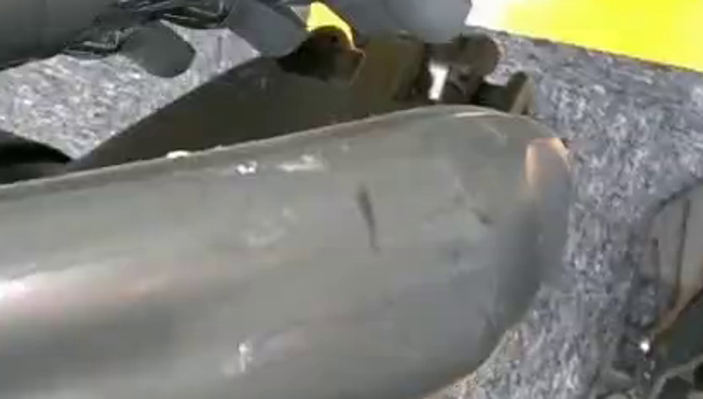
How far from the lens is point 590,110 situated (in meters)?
0.64

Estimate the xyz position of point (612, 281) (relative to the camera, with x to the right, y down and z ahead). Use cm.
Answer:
(21.8, 6.9, 64.4)

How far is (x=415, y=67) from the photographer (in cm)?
25.3

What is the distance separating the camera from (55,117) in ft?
2.54

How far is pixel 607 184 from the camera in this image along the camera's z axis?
641 millimetres

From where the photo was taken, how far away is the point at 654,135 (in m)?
0.63

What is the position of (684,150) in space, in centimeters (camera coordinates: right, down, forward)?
(26.9, -4.0, 62.5)

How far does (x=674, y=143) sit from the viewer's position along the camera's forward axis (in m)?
0.63

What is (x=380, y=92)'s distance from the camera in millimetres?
237

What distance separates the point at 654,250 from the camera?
0.63 m

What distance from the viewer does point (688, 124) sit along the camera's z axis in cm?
62.4

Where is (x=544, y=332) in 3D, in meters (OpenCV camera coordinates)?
(0.166, 0.116, 0.661)
